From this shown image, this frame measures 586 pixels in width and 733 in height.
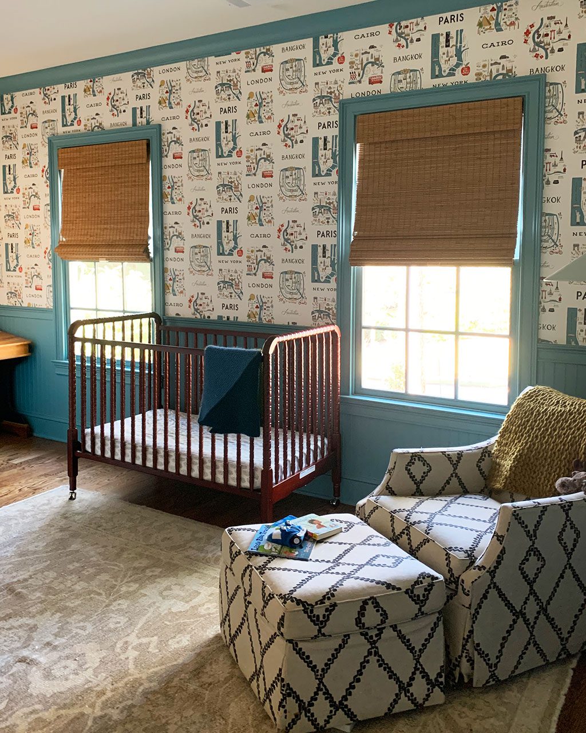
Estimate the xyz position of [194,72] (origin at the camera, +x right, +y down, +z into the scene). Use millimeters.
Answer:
(-533, -1596, 3922)

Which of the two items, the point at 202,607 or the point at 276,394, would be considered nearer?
the point at 202,607

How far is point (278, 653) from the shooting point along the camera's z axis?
6.25 feet

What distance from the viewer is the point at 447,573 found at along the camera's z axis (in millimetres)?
2105

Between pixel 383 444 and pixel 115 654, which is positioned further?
pixel 383 444

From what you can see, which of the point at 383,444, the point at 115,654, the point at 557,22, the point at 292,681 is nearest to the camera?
the point at 292,681

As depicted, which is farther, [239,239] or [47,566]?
[239,239]

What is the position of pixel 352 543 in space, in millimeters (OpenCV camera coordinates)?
(181, 536, 2184)

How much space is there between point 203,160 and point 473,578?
2777 mm

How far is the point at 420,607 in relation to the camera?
6.43 feet

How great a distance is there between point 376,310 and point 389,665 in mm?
1935

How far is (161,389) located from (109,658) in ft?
6.83

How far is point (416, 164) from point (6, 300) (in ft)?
10.5

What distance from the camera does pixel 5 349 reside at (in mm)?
4758

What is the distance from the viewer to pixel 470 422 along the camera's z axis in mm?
3275

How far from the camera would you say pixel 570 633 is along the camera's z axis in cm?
221

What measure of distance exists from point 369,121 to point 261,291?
1.03 metres

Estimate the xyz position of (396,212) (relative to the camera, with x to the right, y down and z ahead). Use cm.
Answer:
(48, -71, 332)

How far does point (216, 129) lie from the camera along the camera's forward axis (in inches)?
153

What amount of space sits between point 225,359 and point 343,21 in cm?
169

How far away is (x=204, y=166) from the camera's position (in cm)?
396

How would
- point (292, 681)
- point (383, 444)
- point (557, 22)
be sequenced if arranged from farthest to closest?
1. point (383, 444)
2. point (557, 22)
3. point (292, 681)

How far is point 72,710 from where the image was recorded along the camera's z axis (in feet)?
6.59
